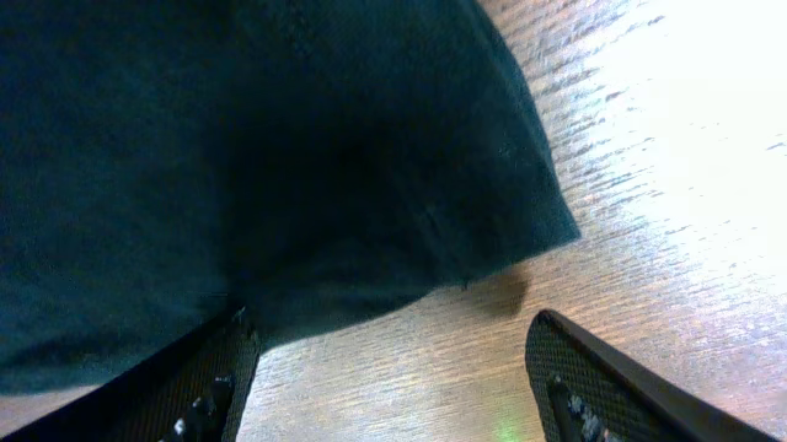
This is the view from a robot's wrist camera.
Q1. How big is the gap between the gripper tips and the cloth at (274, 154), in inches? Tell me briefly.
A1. Around 2.2 inches to the cloth.

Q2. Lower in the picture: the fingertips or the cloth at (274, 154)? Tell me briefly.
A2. The fingertips are lower in the picture.

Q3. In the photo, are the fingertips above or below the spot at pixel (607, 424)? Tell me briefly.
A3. The fingertips appear above the spot at pixel (607, 424) in the photo.

